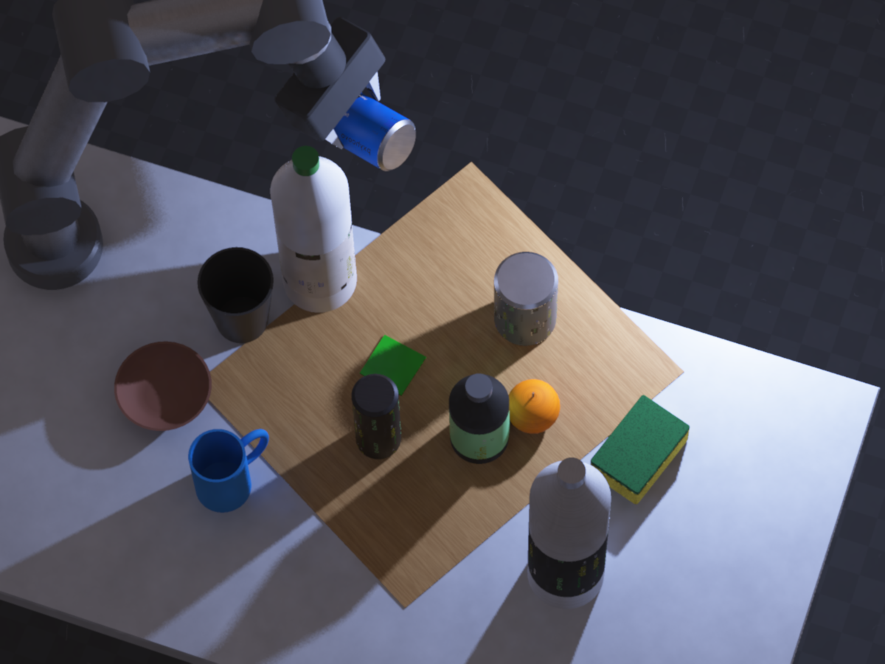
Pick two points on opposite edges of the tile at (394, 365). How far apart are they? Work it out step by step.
Physical size ≈ 5.6 cm
Opposite edges: (371, 353), (413, 376)
Size in pixels = sqrt((413 - 371)^2 + (376 - 353)^2) = 48 px
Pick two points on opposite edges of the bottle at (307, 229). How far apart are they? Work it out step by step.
Physical size ≈ 8.6 cm
Opposite edges: (275, 232), (351, 225)
Size in pixels = sqrt((351 - 275)^2 + (232 - 225)^2) = 76 px
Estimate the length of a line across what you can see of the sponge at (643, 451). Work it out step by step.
Physical size ≈ 7.3 cm
Opposite edges: (615, 429), (665, 468)
Size in pixels = sqrt((665 - 615)^2 + (468 - 429)^2) = 63 px
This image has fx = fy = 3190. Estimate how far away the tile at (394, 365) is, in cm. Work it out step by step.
Depth = focal length * physical size / size in pixels = 3190 * 5.6 / 48 = 372.2 cm
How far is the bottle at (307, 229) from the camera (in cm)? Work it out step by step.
Depth = focal length * physical size / size in pixels = 3190 * 8.6 / 76 = 361.0 cm
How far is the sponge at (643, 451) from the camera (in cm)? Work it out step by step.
Depth = focal length * physical size / size in pixels = 3190 * 7.3 / 63 = 369.6 cm
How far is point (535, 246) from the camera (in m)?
3.82
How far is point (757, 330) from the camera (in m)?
4.44
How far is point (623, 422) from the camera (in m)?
3.68
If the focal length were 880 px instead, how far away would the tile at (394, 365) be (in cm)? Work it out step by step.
Depth = focal length * physical size / size in pixels = 880 * 5.6 / 48 = 102.7 cm
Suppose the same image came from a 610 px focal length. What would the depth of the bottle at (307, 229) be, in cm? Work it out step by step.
Depth = focal length * physical size / size in pixels = 610 * 8.6 / 76 = 69.0 cm
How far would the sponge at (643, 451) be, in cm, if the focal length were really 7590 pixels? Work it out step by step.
Depth = focal length * physical size / size in pixels = 7590 * 7.3 / 63 = 879.5 cm
